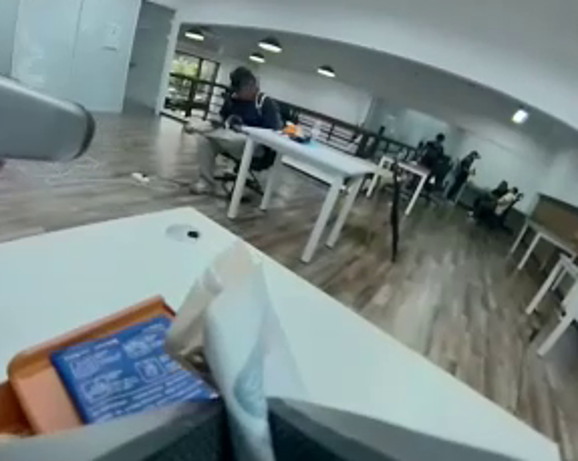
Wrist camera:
Give the pixel coordinates of the blue packet.
(129,373)
